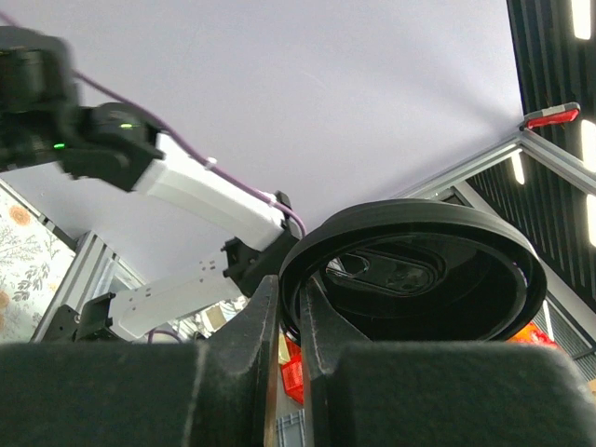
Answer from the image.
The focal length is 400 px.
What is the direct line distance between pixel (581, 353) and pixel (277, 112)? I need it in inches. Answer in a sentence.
The estimated distance from pixel (277, 112) to pixel (581, 353) is 170.7 inches.
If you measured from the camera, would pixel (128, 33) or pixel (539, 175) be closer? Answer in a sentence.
Comparing how far pixel (128, 33) and pixel (539, 175) are from the camera, the nearer is pixel (128, 33).
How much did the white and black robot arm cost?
Can't tell from the photo.
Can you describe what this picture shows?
A gripper's dark fingers are at a round black plastic lid, with a white and black robot arm to the left, a plain pale wall behind, and some red items in the background.
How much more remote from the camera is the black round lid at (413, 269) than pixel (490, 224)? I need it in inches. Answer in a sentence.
Subtracting the depth of pixel (490, 224) from that of the black round lid at (413, 269) gives 1.1 inches.
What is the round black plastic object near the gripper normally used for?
It looks like a lid, which is normally used to cover a cup or container.
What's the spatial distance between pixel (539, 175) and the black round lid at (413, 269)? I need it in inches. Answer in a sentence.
distance from pixel (539, 175) to the black round lid at (413, 269) is roughly 168.4 inches
